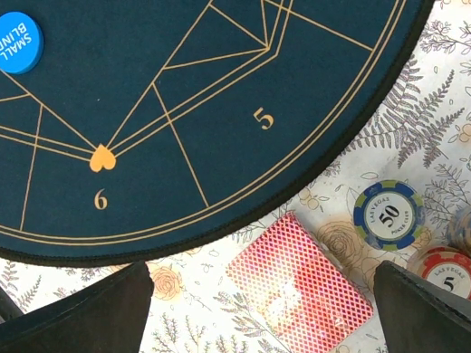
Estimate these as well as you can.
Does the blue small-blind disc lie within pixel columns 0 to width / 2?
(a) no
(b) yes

b

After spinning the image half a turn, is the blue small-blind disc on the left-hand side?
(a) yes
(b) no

b

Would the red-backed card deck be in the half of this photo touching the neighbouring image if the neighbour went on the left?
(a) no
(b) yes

a

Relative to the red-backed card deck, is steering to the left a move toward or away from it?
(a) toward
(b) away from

b

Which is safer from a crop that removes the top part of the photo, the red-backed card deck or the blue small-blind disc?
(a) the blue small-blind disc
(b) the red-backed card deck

b

